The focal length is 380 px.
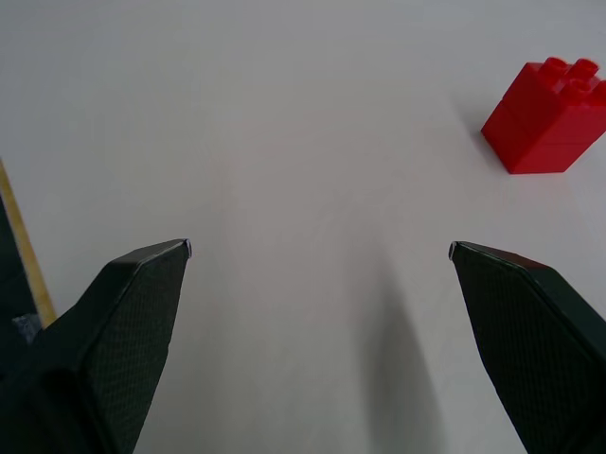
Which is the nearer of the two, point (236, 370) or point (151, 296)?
point (151, 296)

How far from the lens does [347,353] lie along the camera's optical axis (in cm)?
11.2

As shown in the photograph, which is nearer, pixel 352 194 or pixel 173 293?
pixel 173 293

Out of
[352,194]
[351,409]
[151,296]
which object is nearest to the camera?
[151,296]

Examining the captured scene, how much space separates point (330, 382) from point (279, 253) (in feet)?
0.149

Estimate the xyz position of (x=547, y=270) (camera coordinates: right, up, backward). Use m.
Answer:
(0.047, -0.009, -0.071)

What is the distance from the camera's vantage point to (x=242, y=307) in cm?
11.6

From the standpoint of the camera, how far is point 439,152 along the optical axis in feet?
0.570

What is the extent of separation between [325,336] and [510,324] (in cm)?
5.5

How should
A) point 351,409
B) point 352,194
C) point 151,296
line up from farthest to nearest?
point 352,194, point 351,409, point 151,296

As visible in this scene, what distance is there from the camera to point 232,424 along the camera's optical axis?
97 mm

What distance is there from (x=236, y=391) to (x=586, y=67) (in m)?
0.181

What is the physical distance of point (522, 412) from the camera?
2.71 inches

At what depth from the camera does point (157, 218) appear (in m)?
0.132

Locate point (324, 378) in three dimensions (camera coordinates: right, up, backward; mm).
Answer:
(7, -44, -107)

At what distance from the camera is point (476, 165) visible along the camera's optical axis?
0.567ft

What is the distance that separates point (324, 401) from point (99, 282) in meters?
0.068

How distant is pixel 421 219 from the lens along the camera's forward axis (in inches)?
5.79

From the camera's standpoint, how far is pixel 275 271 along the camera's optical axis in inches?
4.96

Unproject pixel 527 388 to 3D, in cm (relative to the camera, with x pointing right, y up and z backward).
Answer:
(4.1, -3.0, -6.8)

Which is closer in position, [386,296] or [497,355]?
[497,355]
